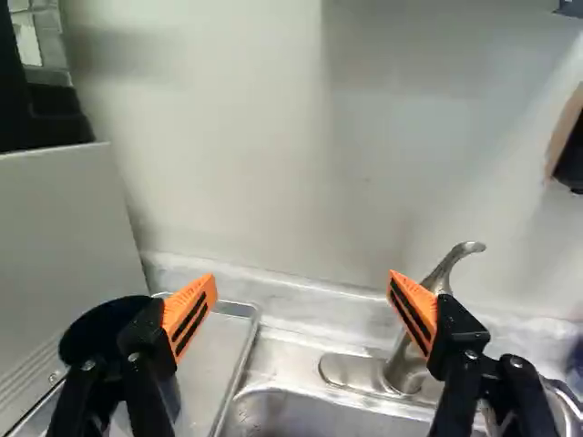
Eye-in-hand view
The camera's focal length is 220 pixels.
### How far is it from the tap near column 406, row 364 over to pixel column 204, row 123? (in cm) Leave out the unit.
47.3

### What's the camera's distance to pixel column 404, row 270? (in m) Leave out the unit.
0.394

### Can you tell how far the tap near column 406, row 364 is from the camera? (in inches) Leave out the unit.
12.0

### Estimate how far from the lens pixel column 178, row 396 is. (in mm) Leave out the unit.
300

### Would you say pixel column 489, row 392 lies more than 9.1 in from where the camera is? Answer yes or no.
no

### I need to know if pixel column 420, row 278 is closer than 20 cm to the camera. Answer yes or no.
no

